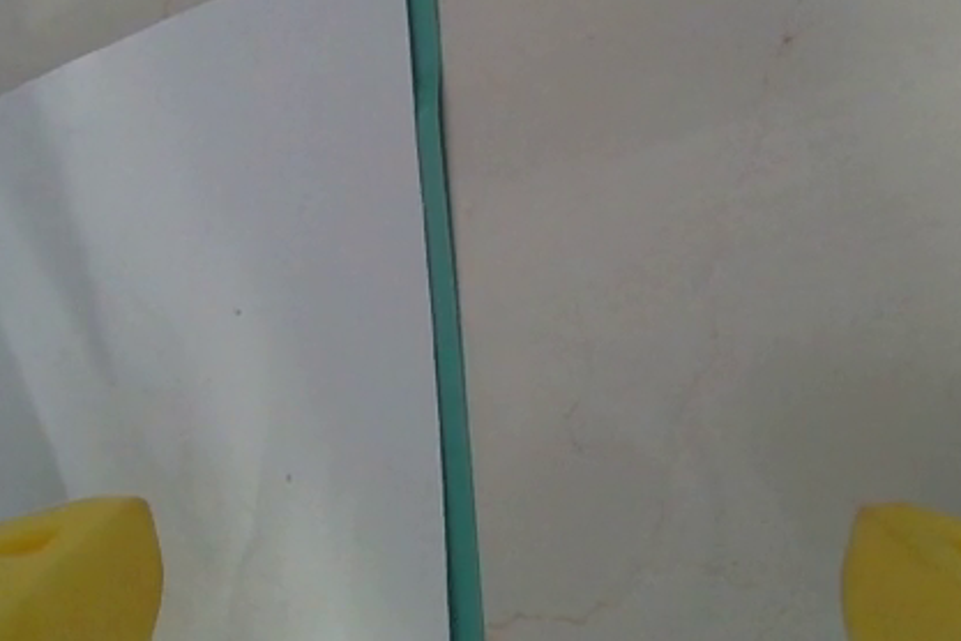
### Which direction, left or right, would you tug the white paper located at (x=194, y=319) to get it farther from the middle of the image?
left

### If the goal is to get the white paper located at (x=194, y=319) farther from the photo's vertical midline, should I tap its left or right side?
right

